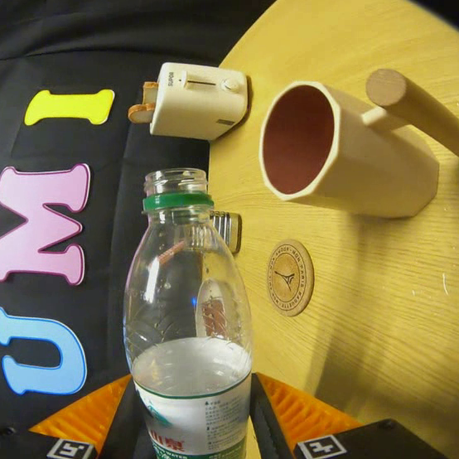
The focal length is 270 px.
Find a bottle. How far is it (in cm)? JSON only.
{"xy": [186, 313], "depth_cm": 10.2}
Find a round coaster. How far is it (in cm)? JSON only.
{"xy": [289, 268], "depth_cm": 30.0}
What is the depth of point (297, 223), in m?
0.29
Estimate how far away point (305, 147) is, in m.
0.16
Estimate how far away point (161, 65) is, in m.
0.64
